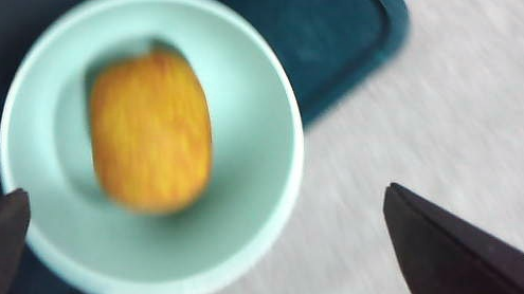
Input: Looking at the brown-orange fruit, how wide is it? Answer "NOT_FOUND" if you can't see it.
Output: Roughly 5.3 centimeters.
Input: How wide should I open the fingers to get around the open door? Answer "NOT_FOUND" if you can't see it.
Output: NOT_FOUND
